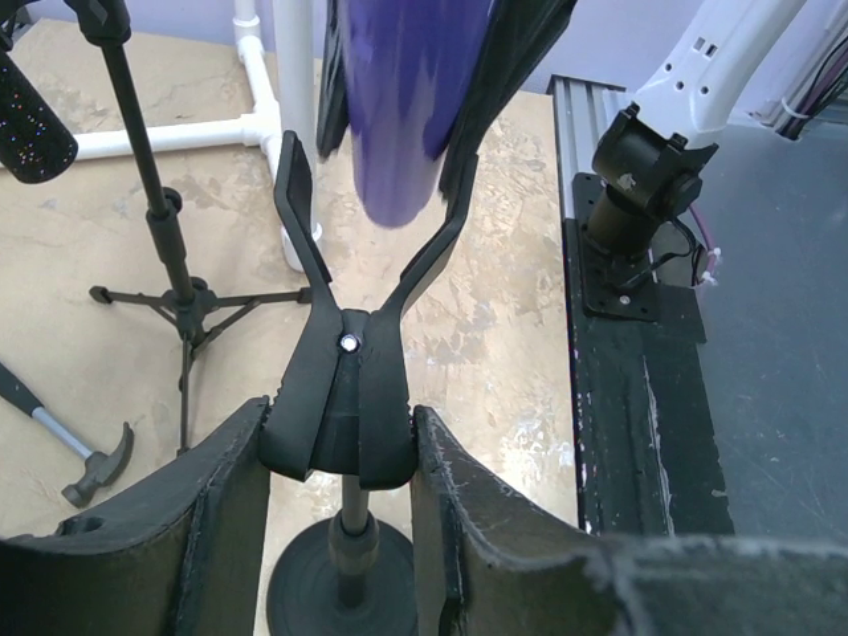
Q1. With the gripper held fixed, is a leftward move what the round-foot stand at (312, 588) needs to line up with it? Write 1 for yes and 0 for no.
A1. 0

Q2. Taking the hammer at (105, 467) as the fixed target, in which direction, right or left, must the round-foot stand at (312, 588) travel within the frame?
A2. Left

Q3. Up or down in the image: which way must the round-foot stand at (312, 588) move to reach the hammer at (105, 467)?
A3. Up

